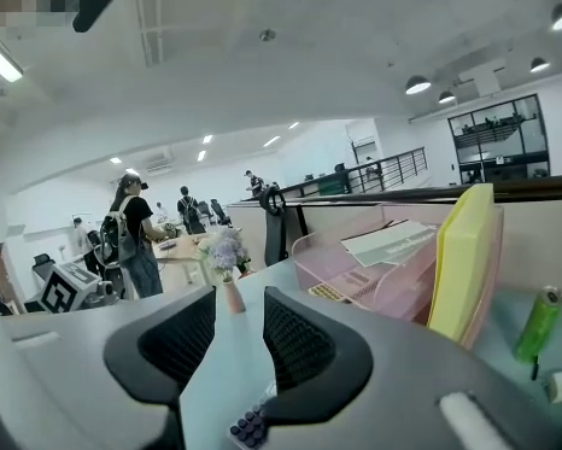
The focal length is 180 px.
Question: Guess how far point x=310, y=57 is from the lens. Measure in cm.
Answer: 279.6 cm.

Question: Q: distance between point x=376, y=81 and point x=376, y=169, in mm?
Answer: 2401 mm.

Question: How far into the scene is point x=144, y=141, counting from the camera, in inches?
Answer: 74.3 in.

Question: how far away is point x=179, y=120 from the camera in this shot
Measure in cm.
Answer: 207.2 cm.

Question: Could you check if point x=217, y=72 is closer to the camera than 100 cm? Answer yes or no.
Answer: No.

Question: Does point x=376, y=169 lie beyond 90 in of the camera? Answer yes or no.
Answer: Yes.

